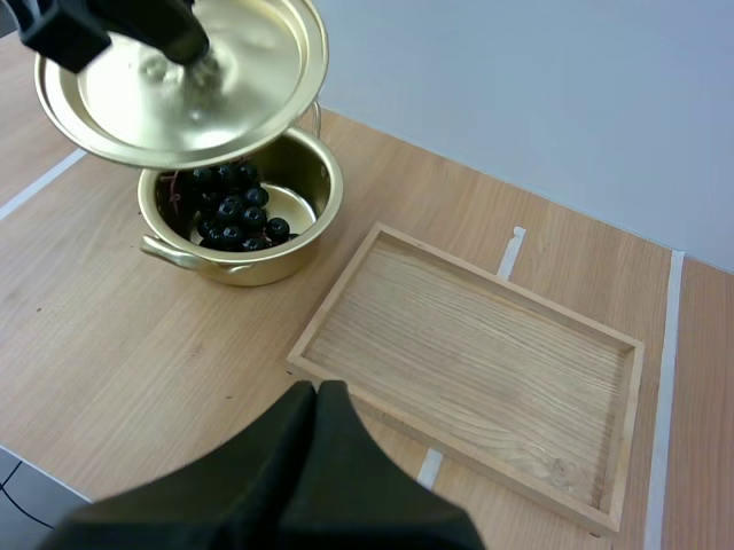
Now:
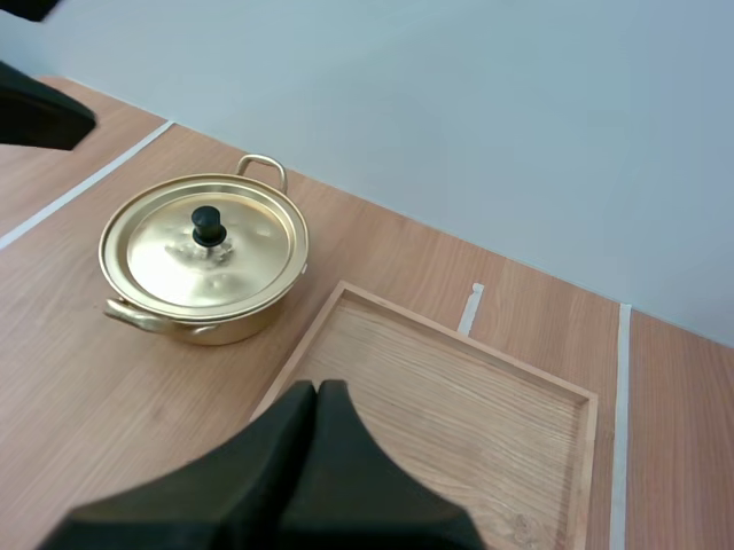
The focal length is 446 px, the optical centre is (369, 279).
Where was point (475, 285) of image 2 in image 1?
[516, 229]
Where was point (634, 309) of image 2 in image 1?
[687, 257]
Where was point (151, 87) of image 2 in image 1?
hidden
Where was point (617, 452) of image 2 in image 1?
[661, 401]
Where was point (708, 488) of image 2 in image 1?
out of view
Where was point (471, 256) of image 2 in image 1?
[513, 198]
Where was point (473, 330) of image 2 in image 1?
[513, 274]
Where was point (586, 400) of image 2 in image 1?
[632, 348]
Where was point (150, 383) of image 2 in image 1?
[189, 321]
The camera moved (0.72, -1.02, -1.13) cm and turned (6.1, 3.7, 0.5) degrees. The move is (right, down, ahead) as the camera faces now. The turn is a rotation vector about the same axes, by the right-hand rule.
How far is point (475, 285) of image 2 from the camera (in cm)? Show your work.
In image 1: (516, 229)
Lens distortion: small
Corrected for the turn = (516, 229) rotated by (-6.1, -3.7, -0.5) degrees = (484, 276)
Shift in x = 484 - 475 = 9 px, too small to triangulate
Depth ≈ 48.7 cm
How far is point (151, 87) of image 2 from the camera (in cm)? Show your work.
In image 1: hidden, so can't triangulate
Depth ≈ 56.1 cm
